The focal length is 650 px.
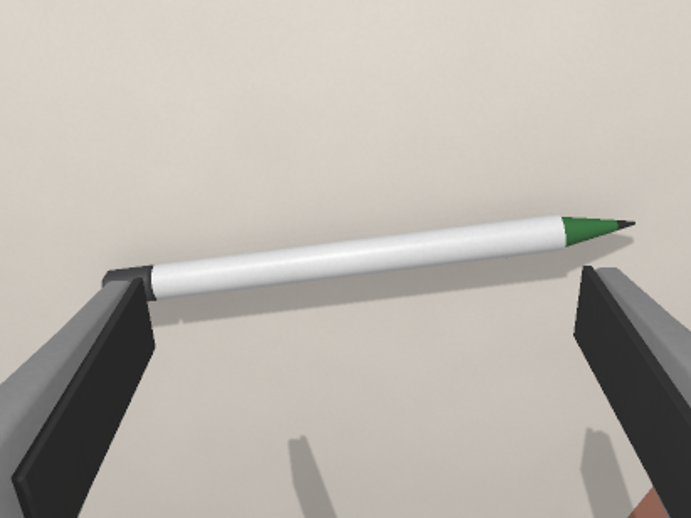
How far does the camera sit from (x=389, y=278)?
150 millimetres

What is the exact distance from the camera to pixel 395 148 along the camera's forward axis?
0.441 feet

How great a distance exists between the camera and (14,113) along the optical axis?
0.132 metres

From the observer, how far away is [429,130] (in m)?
0.132

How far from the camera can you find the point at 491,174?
13.7 centimetres

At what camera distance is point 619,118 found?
13.1cm

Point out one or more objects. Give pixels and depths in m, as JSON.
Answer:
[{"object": "pen", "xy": [365, 256], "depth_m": 0.139}]

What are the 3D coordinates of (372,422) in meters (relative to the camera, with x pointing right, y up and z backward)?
(0.007, -0.042, -0.173)

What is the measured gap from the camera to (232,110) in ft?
0.429

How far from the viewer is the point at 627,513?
0.189m

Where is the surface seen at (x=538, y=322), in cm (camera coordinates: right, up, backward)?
(4.7, -1.5, -15.6)
